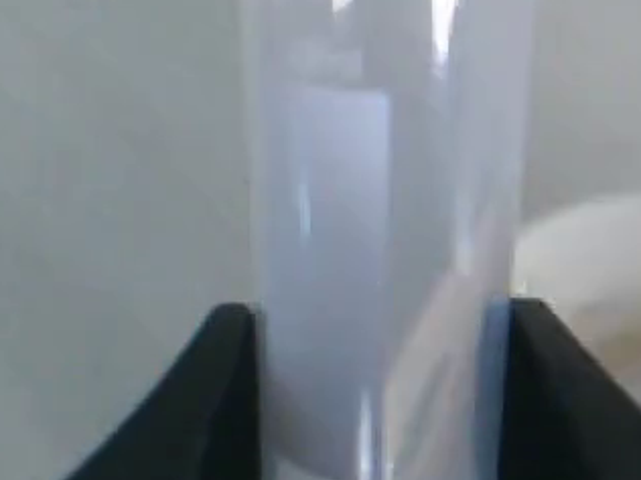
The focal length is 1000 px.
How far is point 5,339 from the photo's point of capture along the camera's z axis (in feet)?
1.21

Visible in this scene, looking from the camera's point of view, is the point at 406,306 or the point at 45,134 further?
the point at 45,134

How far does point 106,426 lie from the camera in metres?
0.35

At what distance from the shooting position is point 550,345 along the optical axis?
0.10m

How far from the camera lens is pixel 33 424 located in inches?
14.06

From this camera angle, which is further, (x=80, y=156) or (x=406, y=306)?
(x=80, y=156)

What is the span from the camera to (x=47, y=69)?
389mm

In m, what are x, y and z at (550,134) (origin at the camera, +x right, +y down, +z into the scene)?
(0.076, -0.035, 0.326)

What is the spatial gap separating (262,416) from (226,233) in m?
0.25

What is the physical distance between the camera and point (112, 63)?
38.1 centimetres

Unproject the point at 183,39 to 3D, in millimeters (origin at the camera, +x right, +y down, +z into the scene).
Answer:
(-52, -76, 375)

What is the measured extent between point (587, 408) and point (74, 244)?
0.30 m

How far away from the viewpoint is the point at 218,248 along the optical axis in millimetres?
352

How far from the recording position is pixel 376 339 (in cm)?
10.1

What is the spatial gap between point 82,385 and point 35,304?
3.5 cm

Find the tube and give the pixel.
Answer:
(382, 71)

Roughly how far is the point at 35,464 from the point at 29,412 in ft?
0.06
